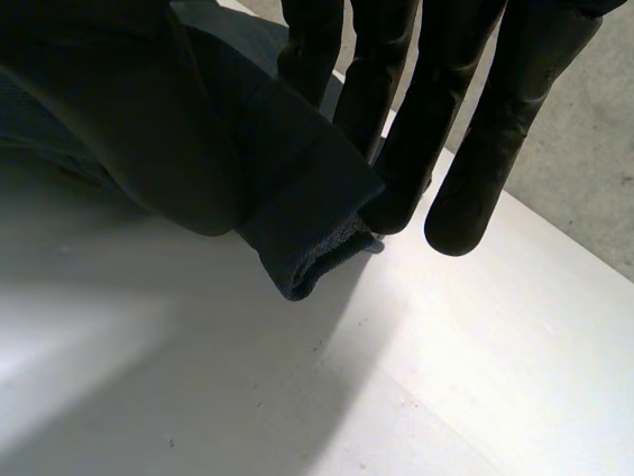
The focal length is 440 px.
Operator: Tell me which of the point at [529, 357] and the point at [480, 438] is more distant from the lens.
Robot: The point at [529, 357]
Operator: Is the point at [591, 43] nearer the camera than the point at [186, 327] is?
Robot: Nope
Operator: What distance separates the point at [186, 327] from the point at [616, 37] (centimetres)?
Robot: 65.7 cm
